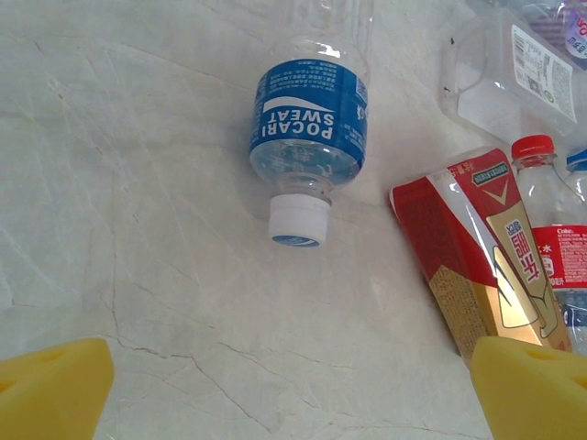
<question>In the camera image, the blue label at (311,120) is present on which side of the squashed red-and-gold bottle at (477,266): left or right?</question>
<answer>left</answer>
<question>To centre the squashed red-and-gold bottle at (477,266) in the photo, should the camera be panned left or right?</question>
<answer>right</answer>
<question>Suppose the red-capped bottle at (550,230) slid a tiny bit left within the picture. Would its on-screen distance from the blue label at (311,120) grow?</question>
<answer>no</answer>
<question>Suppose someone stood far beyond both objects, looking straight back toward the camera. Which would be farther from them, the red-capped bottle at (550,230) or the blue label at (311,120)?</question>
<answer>the blue label</answer>
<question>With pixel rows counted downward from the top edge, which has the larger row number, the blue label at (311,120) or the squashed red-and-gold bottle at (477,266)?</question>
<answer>the squashed red-and-gold bottle</answer>
